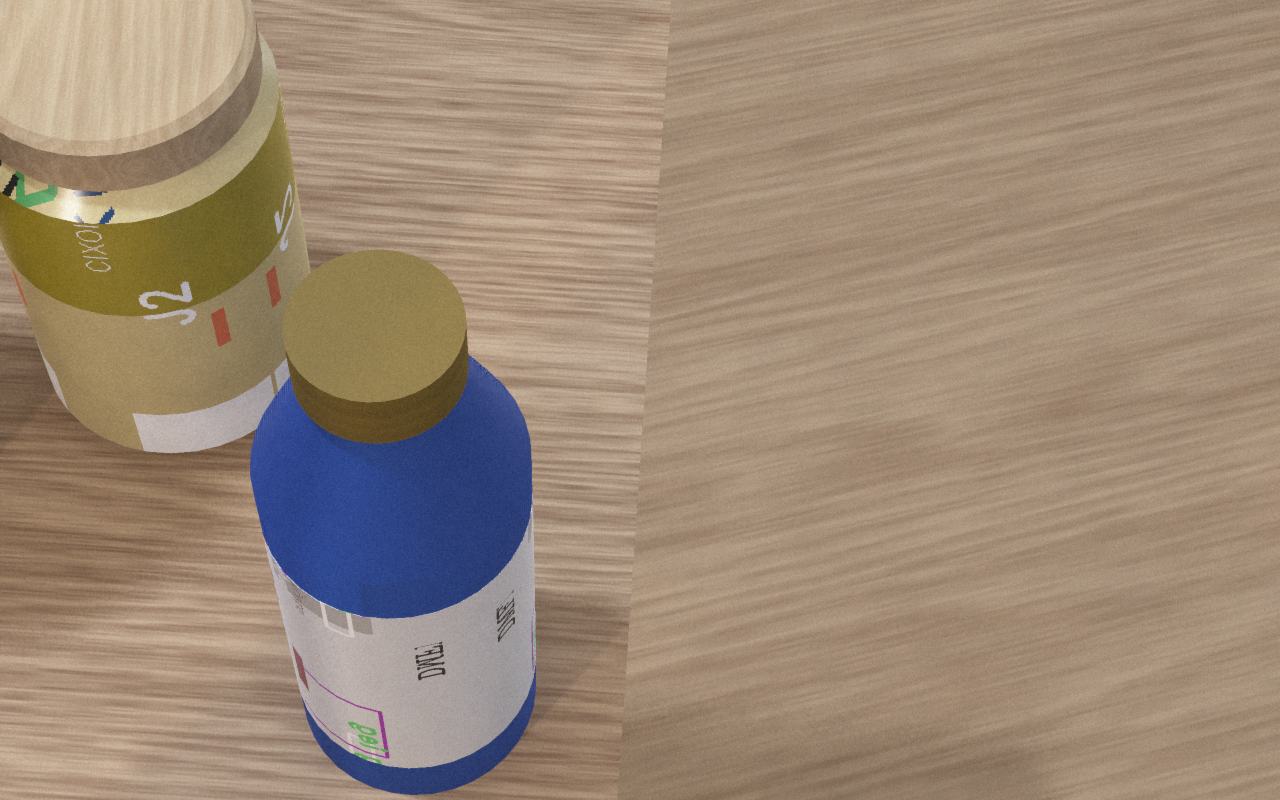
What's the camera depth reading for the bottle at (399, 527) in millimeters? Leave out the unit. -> 381
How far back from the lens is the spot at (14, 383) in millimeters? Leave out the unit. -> 522
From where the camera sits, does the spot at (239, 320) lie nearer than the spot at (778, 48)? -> Yes
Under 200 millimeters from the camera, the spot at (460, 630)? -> No
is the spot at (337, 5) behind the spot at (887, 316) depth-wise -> No
